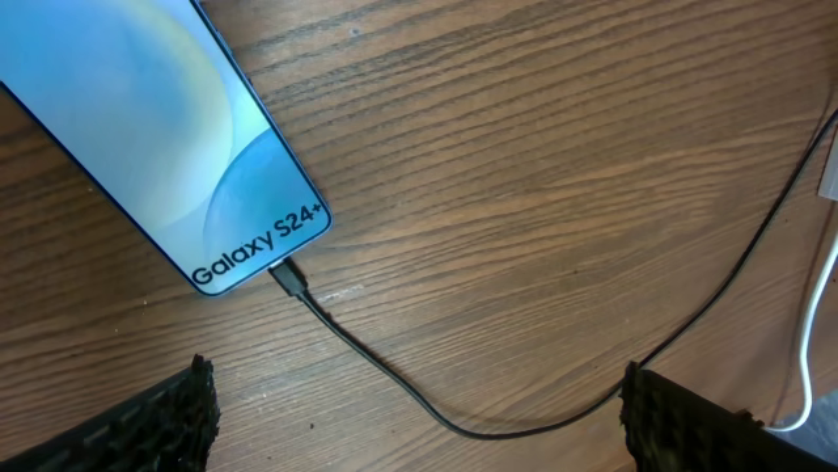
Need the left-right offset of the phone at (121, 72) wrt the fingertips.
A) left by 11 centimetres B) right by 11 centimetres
A
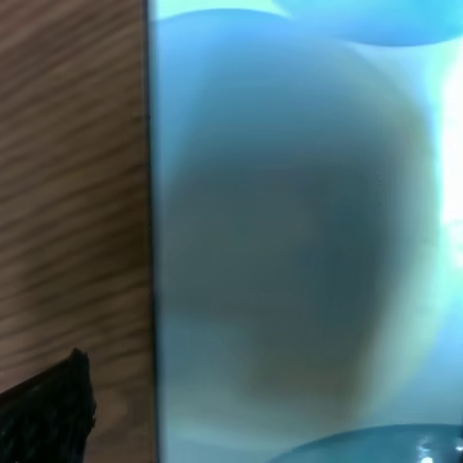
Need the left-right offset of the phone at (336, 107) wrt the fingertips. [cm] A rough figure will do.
right by 1 centimetre
